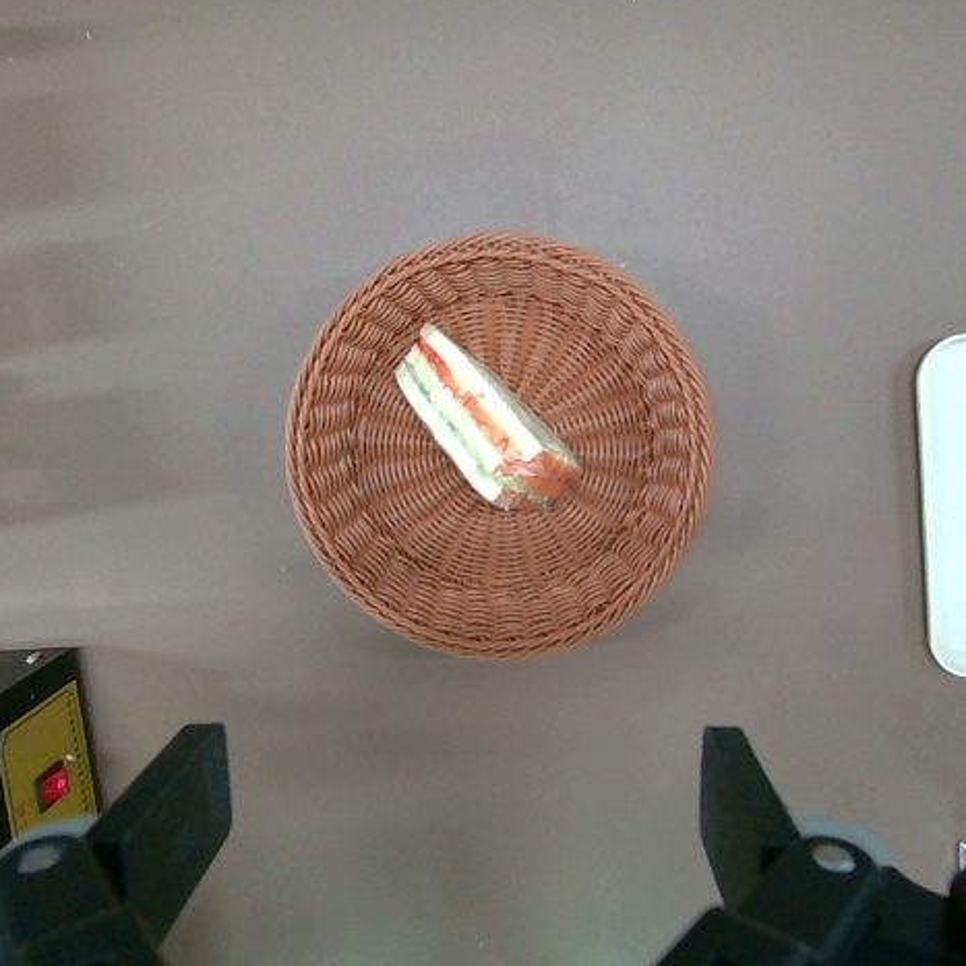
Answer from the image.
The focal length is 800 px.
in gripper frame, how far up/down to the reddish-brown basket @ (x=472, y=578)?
down by 0.094 meters
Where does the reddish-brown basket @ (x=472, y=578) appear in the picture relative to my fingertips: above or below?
above
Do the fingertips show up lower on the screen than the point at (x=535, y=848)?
no
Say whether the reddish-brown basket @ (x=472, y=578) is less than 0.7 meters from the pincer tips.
yes
